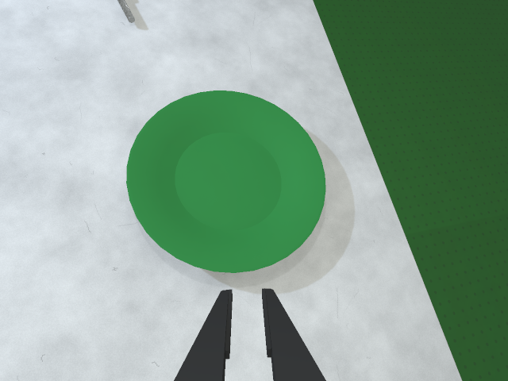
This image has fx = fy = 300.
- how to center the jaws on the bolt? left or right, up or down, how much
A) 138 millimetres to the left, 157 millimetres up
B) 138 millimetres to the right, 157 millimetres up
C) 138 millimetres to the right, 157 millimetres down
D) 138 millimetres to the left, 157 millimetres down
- A
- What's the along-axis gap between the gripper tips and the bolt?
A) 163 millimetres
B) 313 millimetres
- B
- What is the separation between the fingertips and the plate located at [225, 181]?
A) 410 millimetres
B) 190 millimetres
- B
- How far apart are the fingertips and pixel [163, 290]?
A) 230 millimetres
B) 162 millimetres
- B
